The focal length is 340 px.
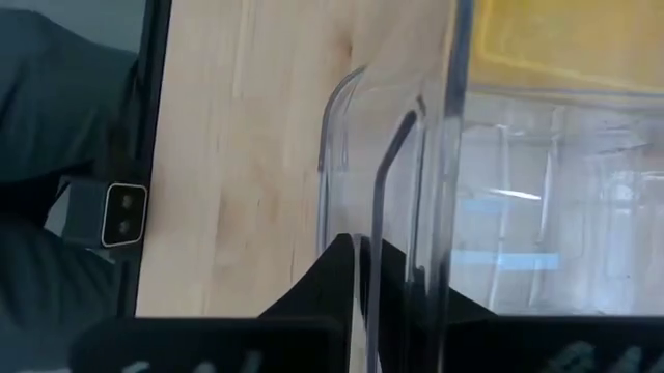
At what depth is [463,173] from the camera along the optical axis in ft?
0.89

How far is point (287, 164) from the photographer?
271 mm

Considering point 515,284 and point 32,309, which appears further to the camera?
point 32,309

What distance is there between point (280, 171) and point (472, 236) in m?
0.16

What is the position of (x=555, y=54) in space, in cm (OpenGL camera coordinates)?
(18.6, 11.2, -27.7)

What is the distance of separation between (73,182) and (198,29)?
0.494 ft

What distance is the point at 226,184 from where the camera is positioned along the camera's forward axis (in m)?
0.27

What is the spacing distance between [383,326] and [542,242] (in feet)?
0.83

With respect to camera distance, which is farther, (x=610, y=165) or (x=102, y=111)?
(x=102, y=111)

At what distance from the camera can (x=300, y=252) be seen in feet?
0.88

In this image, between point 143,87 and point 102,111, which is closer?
point 143,87

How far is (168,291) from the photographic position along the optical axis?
0.866 ft

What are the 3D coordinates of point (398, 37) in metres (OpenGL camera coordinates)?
(0.056, 0.125, -0.277)

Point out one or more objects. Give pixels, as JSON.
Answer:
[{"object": "clear wall", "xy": [416, 155]}]

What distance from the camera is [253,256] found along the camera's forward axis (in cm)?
26.8

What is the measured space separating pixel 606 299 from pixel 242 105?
1.126ft

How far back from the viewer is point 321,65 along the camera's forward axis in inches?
10.81

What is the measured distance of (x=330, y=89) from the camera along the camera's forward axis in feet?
0.90
